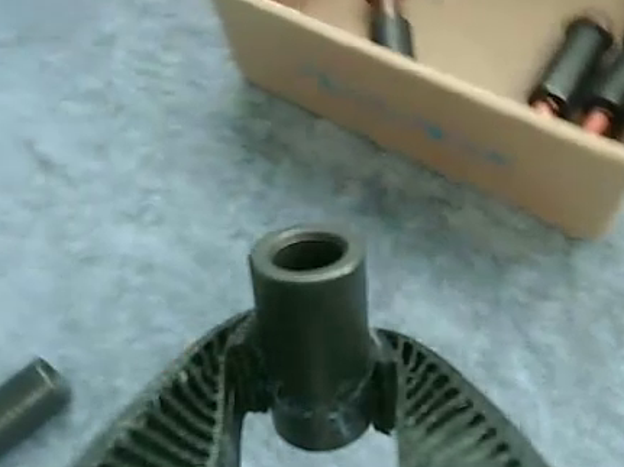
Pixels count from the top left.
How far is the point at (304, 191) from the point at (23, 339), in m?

About 0.108 metres

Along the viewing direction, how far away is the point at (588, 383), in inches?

About 7.9 inches

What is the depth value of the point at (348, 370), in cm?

About 10.8 centimetres

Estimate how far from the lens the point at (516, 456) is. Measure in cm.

About 8.9 centimetres

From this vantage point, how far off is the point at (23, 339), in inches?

About 9.2 inches

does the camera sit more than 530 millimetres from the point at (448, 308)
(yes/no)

No

